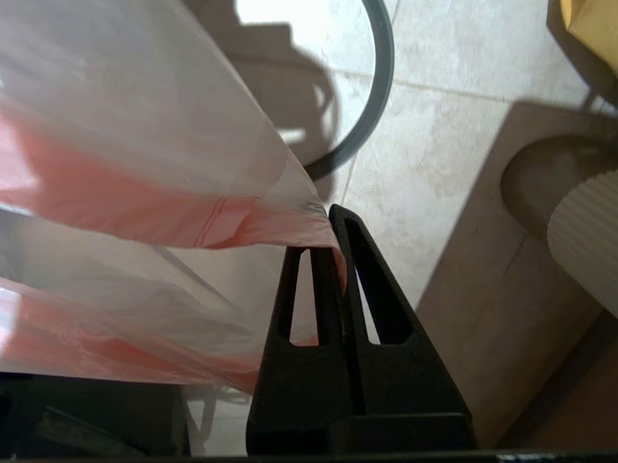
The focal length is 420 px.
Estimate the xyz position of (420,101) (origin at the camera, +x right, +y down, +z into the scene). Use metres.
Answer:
(0.123, -0.144, 0.465)

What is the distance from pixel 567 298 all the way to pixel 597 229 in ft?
1.198

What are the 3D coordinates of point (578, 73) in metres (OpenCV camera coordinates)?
(0.311, -0.183, 0.485)

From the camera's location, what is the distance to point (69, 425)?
347mm

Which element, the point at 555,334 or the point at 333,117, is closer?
the point at 333,117

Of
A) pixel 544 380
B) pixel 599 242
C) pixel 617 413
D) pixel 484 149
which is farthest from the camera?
pixel 544 380

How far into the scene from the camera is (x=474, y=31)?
43.2 centimetres

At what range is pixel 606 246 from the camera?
41.4 cm

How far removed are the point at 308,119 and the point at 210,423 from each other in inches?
22.13

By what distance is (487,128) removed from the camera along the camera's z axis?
0.503 metres

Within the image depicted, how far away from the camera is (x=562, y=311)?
0.751 meters

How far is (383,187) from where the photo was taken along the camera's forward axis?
519 millimetres

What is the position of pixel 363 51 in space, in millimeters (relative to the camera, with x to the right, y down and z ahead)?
(55, -182, 421)

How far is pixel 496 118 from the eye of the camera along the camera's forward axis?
496 mm

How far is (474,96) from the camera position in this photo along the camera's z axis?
0.474 metres

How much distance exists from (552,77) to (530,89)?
2.7cm

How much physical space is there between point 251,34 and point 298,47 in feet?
0.154

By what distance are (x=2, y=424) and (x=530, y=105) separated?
2.011 feet

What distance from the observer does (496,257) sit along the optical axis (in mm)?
634

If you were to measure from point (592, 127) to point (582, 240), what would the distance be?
0.185m

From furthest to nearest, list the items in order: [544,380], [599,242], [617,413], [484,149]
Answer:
1. [544,380]
2. [617,413]
3. [484,149]
4. [599,242]

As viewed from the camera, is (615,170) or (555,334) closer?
(615,170)

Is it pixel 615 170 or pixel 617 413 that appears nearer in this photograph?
pixel 615 170
